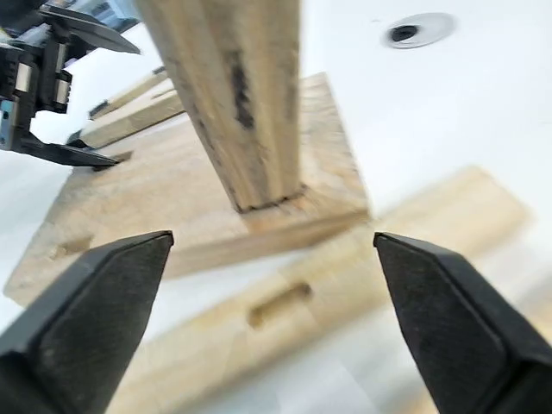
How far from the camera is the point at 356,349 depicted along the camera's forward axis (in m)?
0.103

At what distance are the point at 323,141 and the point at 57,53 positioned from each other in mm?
225

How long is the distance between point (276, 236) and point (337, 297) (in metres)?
0.042

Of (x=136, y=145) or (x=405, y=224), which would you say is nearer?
(x=405, y=224)

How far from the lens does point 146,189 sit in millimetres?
181

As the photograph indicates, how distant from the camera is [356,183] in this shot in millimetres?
130

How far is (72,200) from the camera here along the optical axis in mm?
203

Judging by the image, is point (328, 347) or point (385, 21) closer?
point (328, 347)

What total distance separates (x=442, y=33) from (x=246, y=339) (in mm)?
269

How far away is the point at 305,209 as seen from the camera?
5.11 inches

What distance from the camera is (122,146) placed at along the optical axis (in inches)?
9.28

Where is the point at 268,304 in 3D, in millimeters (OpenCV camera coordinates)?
(-3, 37, 115)

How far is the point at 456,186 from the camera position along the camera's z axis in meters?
0.123

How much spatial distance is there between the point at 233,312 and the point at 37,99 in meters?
0.233

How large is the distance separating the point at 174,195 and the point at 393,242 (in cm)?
13.3

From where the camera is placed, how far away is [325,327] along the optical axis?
10.7 cm

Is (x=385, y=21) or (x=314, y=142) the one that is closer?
(x=314, y=142)

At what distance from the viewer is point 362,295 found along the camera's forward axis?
0.109 meters

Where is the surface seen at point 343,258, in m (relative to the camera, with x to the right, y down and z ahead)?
(0.031, 0.016, 0.118)

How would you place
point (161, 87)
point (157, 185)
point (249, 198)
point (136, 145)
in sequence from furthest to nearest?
point (161, 87) → point (136, 145) → point (157, 185) → point (249, 198)

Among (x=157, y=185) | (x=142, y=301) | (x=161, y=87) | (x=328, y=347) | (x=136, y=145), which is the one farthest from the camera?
(x=161, y=87)

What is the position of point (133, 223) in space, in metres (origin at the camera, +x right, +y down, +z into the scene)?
(-0.088, 0.001, 0.163)

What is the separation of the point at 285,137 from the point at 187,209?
78mm
